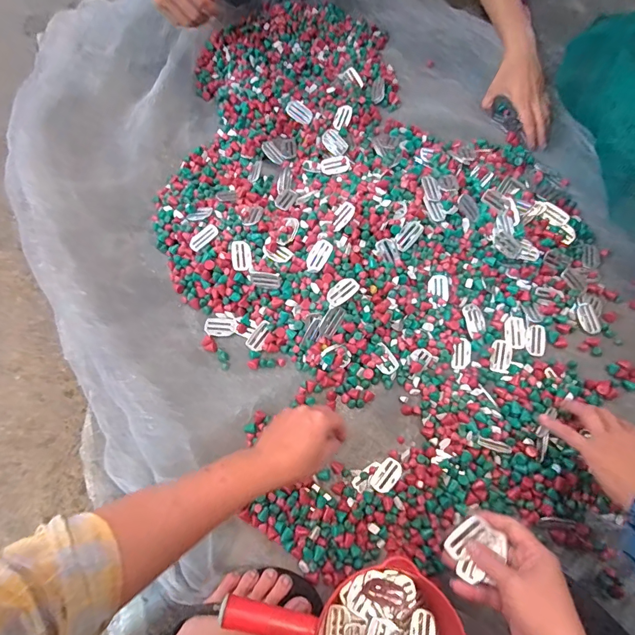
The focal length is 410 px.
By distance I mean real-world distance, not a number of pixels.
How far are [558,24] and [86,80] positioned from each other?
90.6 cm

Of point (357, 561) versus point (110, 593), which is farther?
point (357, 561)

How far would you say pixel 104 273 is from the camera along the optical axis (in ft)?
1.993

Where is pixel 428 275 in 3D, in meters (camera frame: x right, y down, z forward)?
(0.166, -0.064, 0.611)

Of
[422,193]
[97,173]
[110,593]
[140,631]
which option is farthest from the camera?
[97,173]

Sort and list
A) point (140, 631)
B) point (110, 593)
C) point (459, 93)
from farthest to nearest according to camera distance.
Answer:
point (459, 93) > point (140, 631) > point (110, 593)

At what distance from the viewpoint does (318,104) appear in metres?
0.735

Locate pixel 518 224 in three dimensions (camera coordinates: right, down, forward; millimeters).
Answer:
(306, -142, 620)

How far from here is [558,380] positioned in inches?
22.32

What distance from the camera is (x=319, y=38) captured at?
78.1 centimetres

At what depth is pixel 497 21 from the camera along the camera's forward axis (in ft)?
2.203

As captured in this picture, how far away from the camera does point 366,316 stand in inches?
22.60

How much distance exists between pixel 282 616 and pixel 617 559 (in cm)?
40.2

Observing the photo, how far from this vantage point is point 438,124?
0.716m

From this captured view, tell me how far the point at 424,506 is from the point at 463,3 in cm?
98.4

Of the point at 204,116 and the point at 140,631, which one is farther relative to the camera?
the point at 204,116

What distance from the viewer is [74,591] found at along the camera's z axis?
0.899 feet

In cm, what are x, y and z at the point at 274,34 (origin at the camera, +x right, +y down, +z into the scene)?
(-8.4, -54.6, 78.5)

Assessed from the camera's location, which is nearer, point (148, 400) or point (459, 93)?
point (148, 400)

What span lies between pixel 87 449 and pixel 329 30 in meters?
0.841

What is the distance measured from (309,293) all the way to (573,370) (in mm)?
387

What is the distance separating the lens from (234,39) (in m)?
0.784

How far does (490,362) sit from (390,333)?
0.488ft
